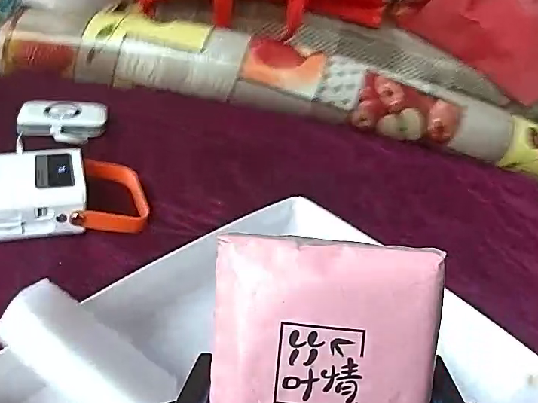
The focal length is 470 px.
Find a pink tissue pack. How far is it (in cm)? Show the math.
Position in the image: (323, 389)
Edge pixels: (211, 383), (429, 401)
Apparent span = sqrt((429 - 211)**2 + (401 - 383)**2) = 219 px
True span ~ 4.5 cm
Distance = focal length * true span / apparent span = 470 * 4.5 / 219 = 9.7 cm
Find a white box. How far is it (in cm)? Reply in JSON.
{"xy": [503, 359], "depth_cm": 33.0}
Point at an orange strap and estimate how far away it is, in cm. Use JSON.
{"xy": [139, 200], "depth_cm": 36.1}
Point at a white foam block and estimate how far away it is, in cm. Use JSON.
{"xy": [74, 344], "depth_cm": 17.7}
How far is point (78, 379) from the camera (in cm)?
17.2
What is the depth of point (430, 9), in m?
0.685
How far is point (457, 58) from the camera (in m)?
0.694
